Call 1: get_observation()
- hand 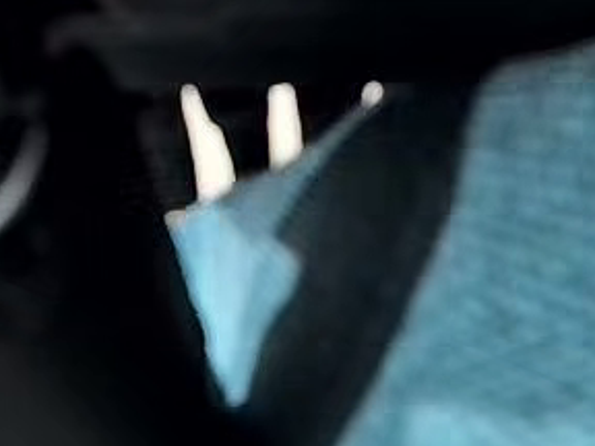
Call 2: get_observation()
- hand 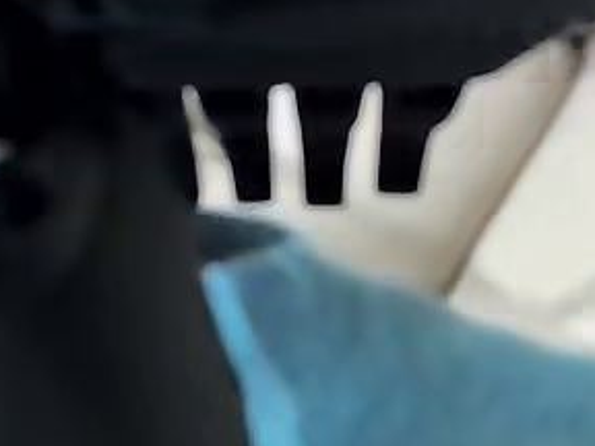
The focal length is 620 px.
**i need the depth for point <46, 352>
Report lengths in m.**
~0.069 m.

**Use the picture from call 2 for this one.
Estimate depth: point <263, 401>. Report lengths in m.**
~0.144 m.

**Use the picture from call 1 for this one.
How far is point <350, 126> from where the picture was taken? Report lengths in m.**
~0.091 m.

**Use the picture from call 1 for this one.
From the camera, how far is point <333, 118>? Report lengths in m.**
~0.118 m.

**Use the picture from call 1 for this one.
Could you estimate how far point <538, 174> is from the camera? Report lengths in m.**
~0.068 m.

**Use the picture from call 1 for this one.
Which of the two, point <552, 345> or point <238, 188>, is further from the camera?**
Point <238, 188>.

